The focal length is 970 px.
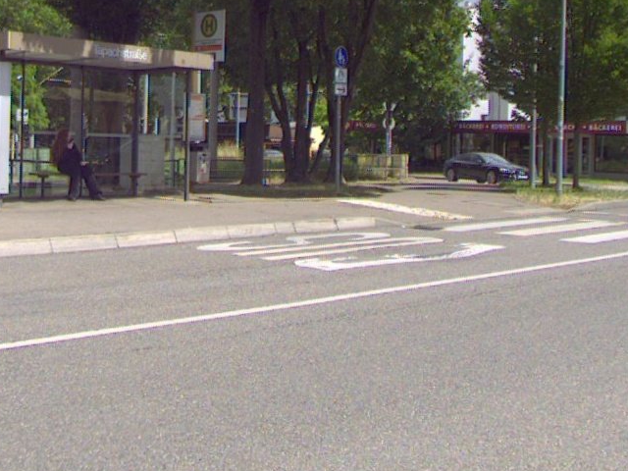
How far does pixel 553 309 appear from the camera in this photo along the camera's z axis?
8.70 m

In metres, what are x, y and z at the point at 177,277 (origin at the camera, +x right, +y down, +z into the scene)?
(-1.33, 0.40, 9.41)

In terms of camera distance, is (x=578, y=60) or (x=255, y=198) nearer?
(x=255, y=198)

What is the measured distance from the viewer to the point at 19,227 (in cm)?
1094

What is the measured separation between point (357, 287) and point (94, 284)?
2422 mm

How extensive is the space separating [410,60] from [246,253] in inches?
1074

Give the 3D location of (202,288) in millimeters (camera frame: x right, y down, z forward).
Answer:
(-1009, 466, 8768)

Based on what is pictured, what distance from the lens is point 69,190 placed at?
15.5 metres

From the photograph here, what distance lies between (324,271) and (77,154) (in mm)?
7141

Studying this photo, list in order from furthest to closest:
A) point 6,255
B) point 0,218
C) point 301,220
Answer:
point 301,220 > point 0,218 > point 6,255

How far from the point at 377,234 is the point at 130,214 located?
335cm

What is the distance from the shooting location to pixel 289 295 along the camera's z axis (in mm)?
8568

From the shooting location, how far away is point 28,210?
1249 cm

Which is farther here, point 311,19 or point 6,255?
point 311,19

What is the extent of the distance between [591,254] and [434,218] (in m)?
4.58

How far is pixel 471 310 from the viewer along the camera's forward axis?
8.43m

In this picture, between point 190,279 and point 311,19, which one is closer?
point 190,279

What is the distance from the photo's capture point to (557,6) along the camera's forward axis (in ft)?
95.5

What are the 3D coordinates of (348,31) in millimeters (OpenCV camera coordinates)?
(966, -5611, 28255)

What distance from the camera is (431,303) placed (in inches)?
335

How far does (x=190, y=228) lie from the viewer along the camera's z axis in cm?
1267

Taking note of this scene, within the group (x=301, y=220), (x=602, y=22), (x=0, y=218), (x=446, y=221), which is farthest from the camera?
(x=602, y=22)

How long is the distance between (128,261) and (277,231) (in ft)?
13.4
